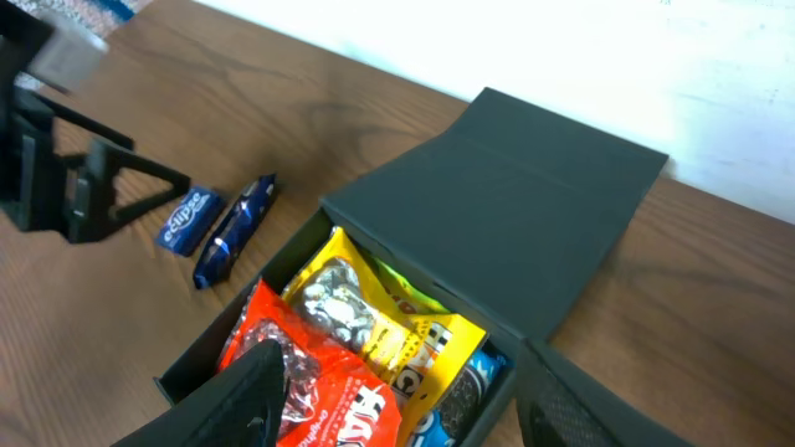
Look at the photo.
Along the image's vertical axis, the yellow packet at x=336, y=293 is displaced from the candy bag at x=340, y=411 in this direction: up.
Since the yellow packet won't move, the lid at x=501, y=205 must go to the left in the image to meet it.
The side of the image the lid must move toward to reach the candy bag at x=340, y=411 is the left.
